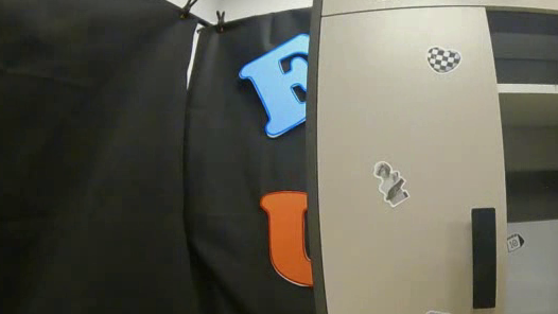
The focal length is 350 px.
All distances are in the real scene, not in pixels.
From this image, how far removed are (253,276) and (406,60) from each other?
79.6cm

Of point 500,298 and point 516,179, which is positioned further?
point 516,179

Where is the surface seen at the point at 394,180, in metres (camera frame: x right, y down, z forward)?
(0.142, 0.033, 0.402)

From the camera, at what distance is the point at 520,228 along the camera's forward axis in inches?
20.92

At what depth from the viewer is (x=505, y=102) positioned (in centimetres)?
41.1

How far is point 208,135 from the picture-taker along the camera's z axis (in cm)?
103.6

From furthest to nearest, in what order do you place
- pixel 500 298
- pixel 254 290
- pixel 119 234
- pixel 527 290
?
1. pixel 254 290
2. pixel 119 234
3. pixel 527 290
4. pixel 500 298

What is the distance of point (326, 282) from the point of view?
1.386 ft

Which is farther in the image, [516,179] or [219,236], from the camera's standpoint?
[219,236]

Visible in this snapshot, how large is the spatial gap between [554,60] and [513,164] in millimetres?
286

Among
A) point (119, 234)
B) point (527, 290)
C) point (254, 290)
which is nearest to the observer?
point (527, 290)

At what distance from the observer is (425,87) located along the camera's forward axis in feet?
1.319

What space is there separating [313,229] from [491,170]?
0.812ft

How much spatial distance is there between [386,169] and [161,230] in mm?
698

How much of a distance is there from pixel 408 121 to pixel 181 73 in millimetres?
810

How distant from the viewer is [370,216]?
408mm

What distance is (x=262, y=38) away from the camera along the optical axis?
3.528 ft

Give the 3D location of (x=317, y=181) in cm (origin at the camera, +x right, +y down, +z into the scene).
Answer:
(5.0, 3.7, 44.0)

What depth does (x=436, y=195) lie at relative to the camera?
37.9 centimetres

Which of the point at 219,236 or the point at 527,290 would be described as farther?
the point at 219,236

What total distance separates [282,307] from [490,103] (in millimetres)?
836

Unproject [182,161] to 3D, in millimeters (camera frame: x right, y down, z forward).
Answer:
(-302, 10, 1031)

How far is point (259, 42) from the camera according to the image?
107.5 cm
